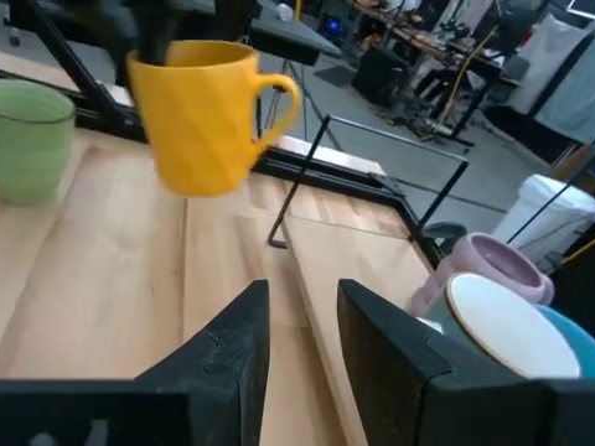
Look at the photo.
**Question:** Quick one: how much further out is pixel [316, 21] than pixel [202, 60]?
**Answer:** Approx. 5.30m.

**Question:** Quick one: how much further out is pixel [446, 129] than pixel [77, 120]?
**Answer:** Approx. 3.99m.

**Question:** Quick one: how much further out is pixel [355, 35] than pixel [374, 295]?
**Answer:** Approx. 5.32m.

**Question:** What distance is pixel [560, 188] from the camera at?
**Answer:** Approx. 2.42m.

**Question:** How far apart, point to point, are pixel [316, 21] and pixel [77, 120]?
**Answer:** Approx. 5.74m.

